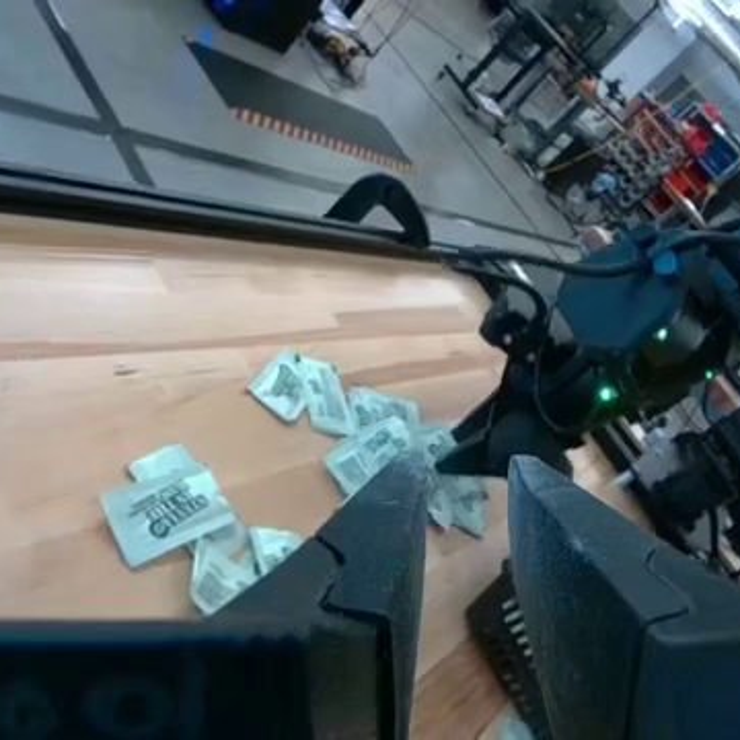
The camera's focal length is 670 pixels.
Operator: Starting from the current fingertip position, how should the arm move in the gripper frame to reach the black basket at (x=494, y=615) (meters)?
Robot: 0.039m to the right; 0.223m down; 0.238m forward
